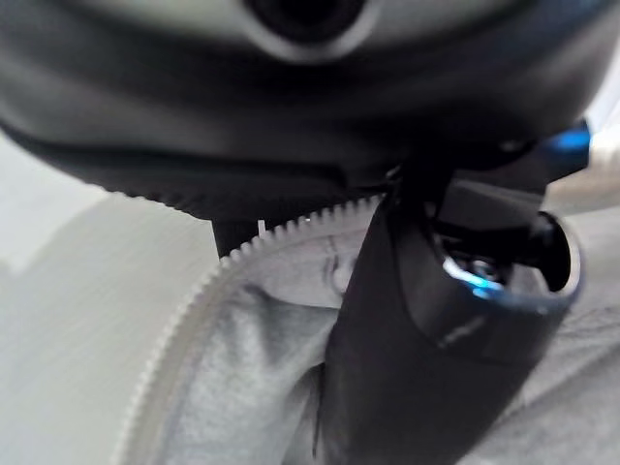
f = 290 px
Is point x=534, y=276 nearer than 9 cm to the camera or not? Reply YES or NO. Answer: YES.
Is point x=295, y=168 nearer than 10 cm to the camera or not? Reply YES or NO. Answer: YES.
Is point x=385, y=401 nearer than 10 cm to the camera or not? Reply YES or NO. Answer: YES.
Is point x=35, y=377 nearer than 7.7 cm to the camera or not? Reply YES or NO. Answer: NO.
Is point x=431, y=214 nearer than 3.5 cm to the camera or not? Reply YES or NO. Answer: NO.
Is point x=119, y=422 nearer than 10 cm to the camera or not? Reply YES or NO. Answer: NO.
